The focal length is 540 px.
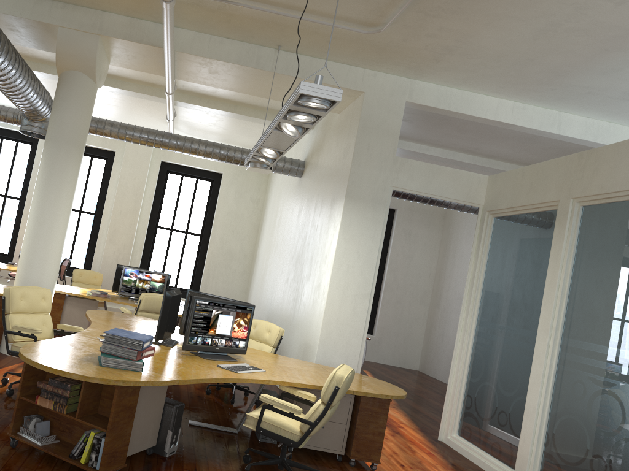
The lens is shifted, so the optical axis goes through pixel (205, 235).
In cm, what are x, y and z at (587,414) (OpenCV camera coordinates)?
(335, 157, 477)

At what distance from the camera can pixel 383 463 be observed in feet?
17.7

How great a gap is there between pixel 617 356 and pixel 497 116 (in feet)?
11.6

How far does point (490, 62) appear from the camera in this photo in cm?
610

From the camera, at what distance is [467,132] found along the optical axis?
8592 mm

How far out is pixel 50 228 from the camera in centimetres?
691

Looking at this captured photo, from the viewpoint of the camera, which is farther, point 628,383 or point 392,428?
point 392,428

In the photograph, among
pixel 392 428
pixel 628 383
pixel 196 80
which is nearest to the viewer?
pixel 628 383

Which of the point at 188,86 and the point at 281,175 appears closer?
the point at 188,86

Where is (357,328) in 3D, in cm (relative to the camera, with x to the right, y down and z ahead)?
(189, 116, 679)

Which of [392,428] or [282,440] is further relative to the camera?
[392,428]

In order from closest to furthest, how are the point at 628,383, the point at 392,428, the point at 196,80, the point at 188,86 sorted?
the point at 628,383 < the point at 392,428 < the point at 196,80 < the point at 188,86

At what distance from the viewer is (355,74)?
22.7ft

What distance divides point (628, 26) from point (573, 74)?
1138 mm

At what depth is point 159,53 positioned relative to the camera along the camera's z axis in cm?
700

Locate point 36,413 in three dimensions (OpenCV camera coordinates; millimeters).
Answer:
(-1304, 1371, 4199)

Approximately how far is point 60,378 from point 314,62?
500 cm

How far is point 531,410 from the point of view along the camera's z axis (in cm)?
536

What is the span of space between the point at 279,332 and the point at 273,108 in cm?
420

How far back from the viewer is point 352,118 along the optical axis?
722 centimetres

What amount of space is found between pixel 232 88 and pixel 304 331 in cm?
357

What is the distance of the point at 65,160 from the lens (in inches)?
274

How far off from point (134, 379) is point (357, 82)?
4.99m
